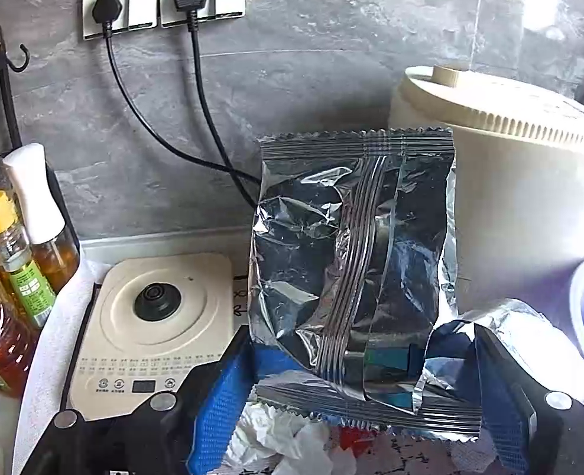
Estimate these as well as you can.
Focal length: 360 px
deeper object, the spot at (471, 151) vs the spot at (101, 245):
spot at (101, 245)
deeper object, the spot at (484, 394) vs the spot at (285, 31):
spot at (285, 31)
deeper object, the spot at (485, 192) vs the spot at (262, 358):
spot at (485, 192)
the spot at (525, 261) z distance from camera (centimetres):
21.7
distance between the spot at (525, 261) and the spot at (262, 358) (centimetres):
20.7
